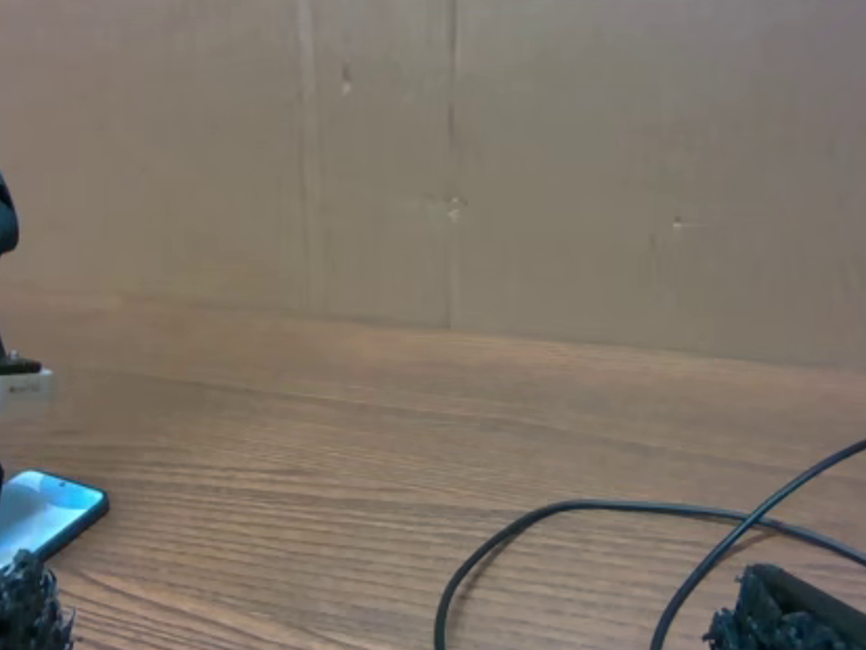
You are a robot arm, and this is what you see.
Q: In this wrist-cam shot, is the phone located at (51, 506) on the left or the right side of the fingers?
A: left
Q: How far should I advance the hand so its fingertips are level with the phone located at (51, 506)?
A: roughly 25.6 cm
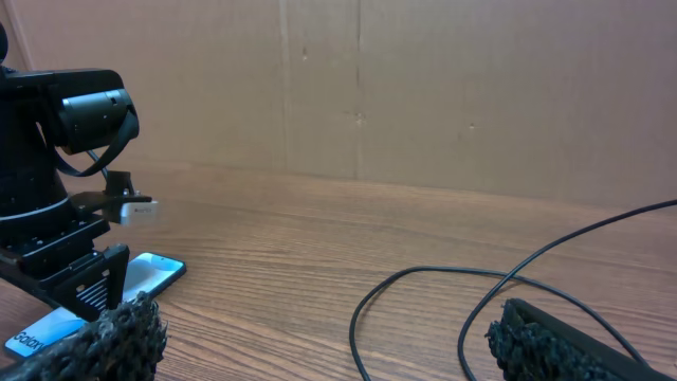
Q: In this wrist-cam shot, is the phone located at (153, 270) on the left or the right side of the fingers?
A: left
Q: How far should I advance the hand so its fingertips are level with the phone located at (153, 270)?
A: roughly 25.4 cm
